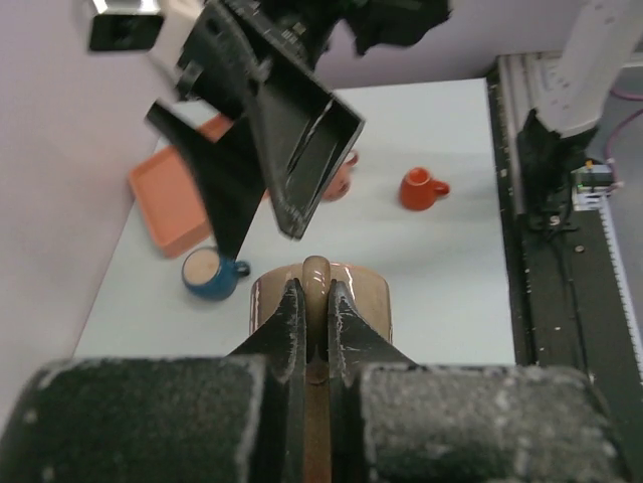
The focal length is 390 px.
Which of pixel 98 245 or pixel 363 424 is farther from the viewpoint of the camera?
pixel 98 245

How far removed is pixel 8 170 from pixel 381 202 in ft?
1.879

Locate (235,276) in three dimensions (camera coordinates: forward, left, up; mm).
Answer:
(652, 148, -52)

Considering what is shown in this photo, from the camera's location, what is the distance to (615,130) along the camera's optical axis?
0.662m

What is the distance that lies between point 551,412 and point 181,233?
72.4 centimetres

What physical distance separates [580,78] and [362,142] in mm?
391

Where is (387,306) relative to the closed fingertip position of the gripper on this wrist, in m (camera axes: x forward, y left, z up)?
(0.018, -0.028, -0.009)

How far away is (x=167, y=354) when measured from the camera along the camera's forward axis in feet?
2.072

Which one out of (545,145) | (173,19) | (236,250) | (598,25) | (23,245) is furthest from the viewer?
(23,245)

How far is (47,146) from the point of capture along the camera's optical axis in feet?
2.046

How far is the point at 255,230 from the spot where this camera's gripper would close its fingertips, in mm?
580

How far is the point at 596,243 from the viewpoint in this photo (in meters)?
0.577

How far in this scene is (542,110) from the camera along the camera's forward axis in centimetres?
52.4

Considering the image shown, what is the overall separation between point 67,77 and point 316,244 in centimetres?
51.0

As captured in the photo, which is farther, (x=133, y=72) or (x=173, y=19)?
(x=133, y=72)

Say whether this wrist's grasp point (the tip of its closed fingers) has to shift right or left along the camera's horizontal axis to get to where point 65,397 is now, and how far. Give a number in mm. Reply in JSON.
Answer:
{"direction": "left", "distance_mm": 20}

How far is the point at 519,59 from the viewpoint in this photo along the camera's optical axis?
2.561 ft

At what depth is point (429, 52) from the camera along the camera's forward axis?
80.5 cm

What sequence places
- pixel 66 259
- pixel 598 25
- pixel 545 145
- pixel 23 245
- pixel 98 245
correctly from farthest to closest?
pixel 98 245 > pixel 66 259 > pixel 23 245 > pixel 545 145 > pixel 598 25

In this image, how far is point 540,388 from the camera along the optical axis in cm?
3.3

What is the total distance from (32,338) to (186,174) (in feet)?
1.274

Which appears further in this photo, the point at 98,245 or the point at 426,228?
the point at 98,245

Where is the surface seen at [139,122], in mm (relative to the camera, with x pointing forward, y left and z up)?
(837, 399, 262)

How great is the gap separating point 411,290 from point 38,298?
581mm

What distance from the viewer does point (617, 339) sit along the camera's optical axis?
51.2 centimetres

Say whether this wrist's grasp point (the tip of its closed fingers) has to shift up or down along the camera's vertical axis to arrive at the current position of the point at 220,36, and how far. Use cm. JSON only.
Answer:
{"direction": "up", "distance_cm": 12.9}

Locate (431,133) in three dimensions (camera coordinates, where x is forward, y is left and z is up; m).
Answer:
(0.745, -0.203, 0.212)
